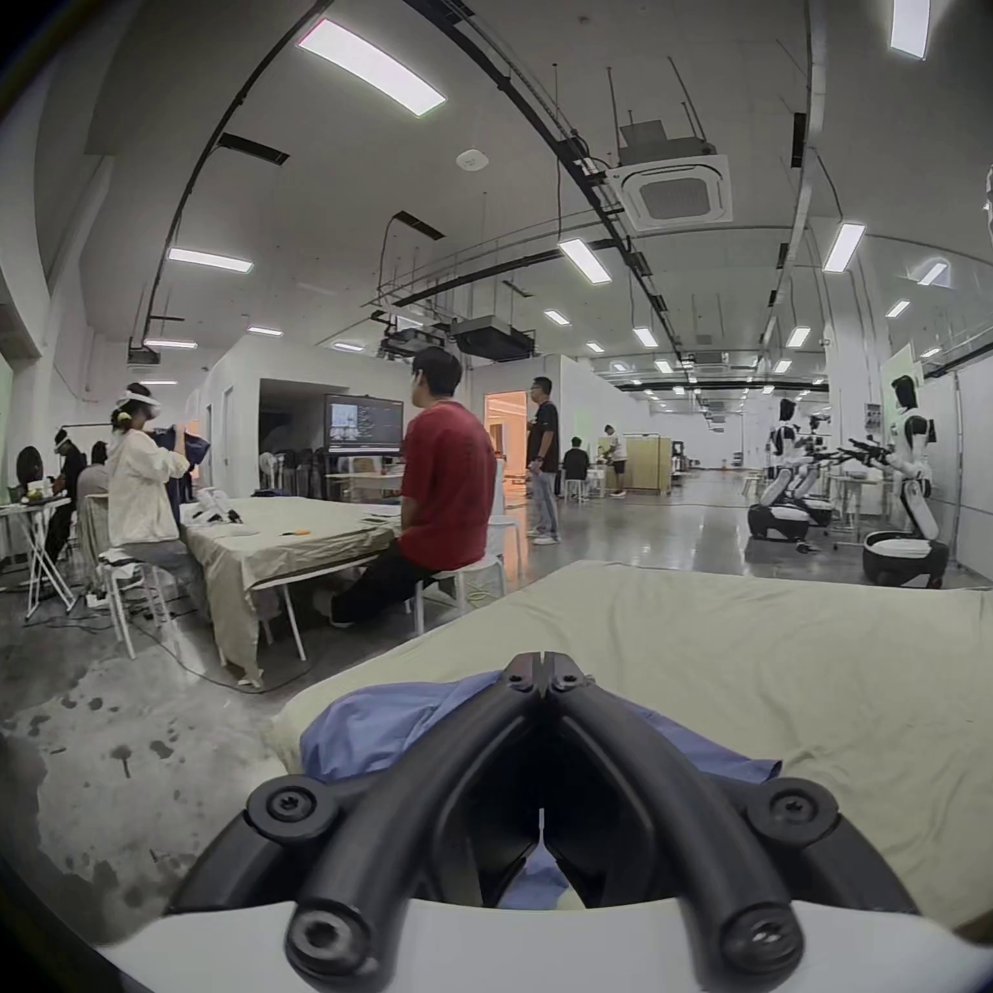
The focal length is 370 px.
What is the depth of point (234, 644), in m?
0.95
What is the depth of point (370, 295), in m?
7.18
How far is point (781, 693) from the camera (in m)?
0.48
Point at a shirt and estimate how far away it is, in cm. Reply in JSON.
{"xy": [450, 460], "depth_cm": 123.6}
